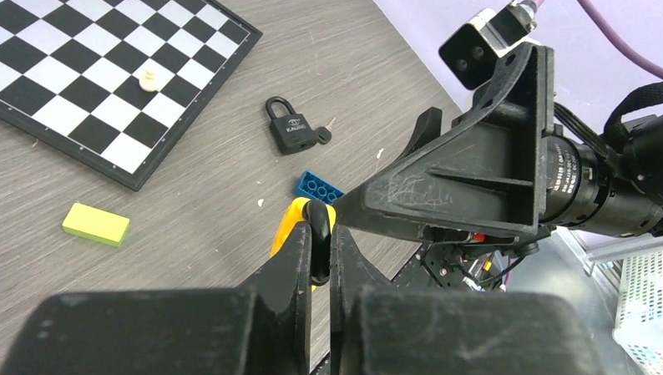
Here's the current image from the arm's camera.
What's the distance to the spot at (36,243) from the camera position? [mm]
I'd estimate 326 millimetres.
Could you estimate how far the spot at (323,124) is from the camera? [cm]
The camera is 56.3 centimetres from the spot at (323,124).
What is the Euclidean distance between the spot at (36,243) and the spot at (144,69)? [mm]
Looks like 224 millimetres.
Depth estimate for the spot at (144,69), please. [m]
I'd say 0.427 metres.
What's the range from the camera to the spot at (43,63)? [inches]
Somewhere near 14.7 inches.
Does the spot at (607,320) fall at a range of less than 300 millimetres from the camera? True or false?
False
